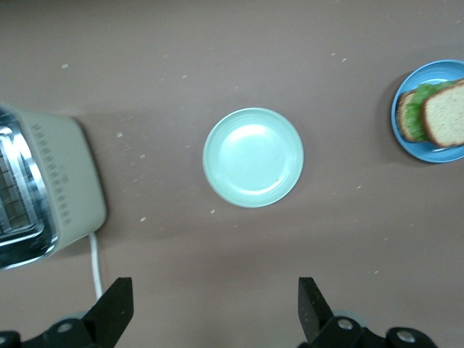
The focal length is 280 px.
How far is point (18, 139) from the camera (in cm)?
41.0
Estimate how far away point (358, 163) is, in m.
0.584
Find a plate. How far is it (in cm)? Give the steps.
Location: (254, 148)
Edge pixels: (203, 157), (303, 157)
Size in pixels = 303 - 203 = 100 px
Physical size ≈ 20.2 cm
Distance = focal length * physical size / size in pixels = 280 * 20.2 / 100 = 56.6 cm
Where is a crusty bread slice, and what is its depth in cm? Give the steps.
Location: (442, 112)
Edge pixels: (442, 89), (442, 146)
Size in pixels = 146 - 89 = 57 px
Physical size ≈ 10.5 cm
Distance = focal length * physical size / size in pixels = 280 * 10.5 / 57 = 51.6 cm
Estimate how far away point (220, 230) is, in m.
0.603
